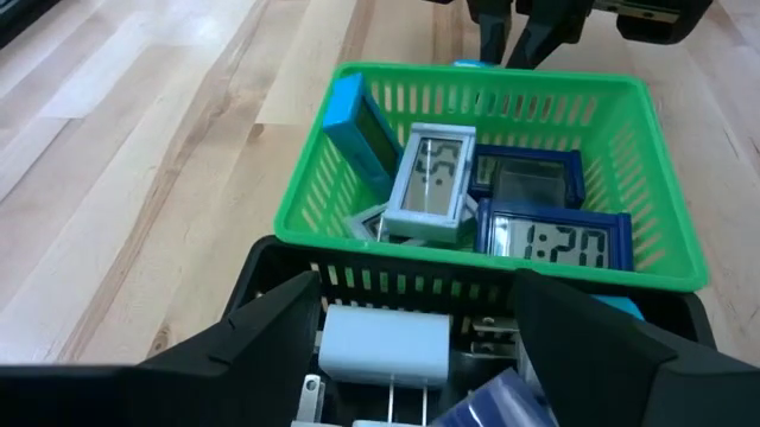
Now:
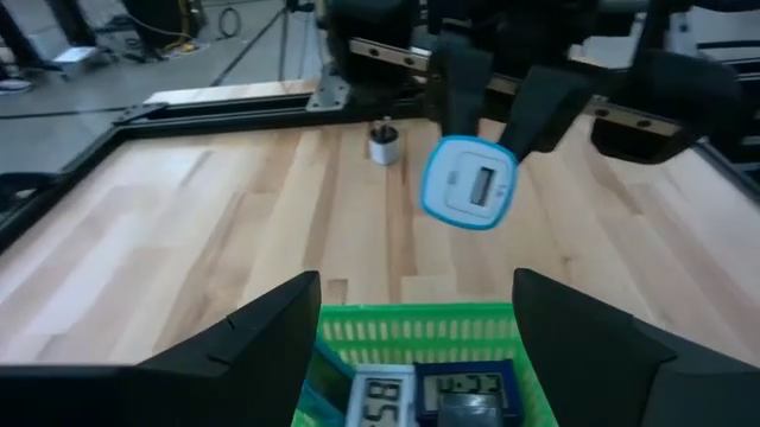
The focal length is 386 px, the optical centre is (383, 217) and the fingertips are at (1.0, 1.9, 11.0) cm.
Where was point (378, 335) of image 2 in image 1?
[432, 106]
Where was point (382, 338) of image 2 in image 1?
[437, 111]
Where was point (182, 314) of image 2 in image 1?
[202, 109]
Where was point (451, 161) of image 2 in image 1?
out of view
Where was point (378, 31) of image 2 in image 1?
out of view
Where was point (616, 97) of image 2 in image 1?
out of view
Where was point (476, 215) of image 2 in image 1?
out of view
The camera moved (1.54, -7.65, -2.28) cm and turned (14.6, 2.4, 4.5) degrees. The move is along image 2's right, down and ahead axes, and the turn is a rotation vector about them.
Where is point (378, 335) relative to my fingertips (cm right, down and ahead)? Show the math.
Match in image 1: (432, 106)
Lens distortion: small
Corrected for the turn = (432, 106) rotated by (-14.6, -2.4, -4.5) degrees = (409, 205)
Shift in y = 205 - 335 = -130 px
Pixels from centre = 205 - 217 = -12 px
Depth = (focal length × move down - pixels from centre × move ahead) / shift = (386 × (-7.65) - (-12) × (-2.28)) / (-130) = (-2952.9 - 27.36) / (-130) = -2980.26 / (-130) = 22.9 cm
Right of the camera = (x - centre x) × depth / focal length = (378 - 383) × 22.9 / 386 = -0.3 cm
Down from the camera = (y - centre y) × depth / focal length = (335 - 217) × 22.9 / 386 = 7.0 cm
Offset = (right, down, depth) - fingertips = (-0.3, 7.0, 22.9) - (1.0, 1.9, 11.0) = (-1.3, 5.1, 11.9) cm
Between the fingers? no
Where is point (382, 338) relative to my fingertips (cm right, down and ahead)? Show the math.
Match in image 1: (437, 111)
Lens distortion: small
Corrected for the turn = (437, 111) rotated by (-14.6, -2.4, -4.5) degrees = (415, 209)
Shift in y = 209 - 338 = -129 px
Pixels from centre = 209 - 217 = -8 px
Depth = (focal length × move down - pixels from centre × move ahead) / shift = (386 × (-7.65) - (-8) × (-2.28)) / (-129) = (-2952.9 - 18.24) / (-129) = -2971.14 / (-129) = 23.0 cm
Right of the camera = (x - centre x) × depth / focal length = (382 - 383) × 23.0 / 386 = -0.1 cm
Down from the camera = (y - centre y) × depth / focal length = (338 - 217) × 23.0 / 386 = 7.2 cm
Offset = (right, down, depth) - fingertips = (-0.1, 7.2, 23.0) - (1.0, 1.9, 11.0) = (-1.1, 5.3, 12.0) cm
Between the fingers? no
